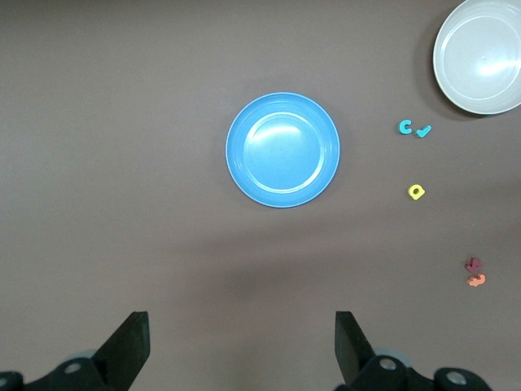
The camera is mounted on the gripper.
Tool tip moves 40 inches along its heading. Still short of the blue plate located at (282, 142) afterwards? No.
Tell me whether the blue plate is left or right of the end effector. Right.
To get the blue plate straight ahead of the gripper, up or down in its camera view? Up.
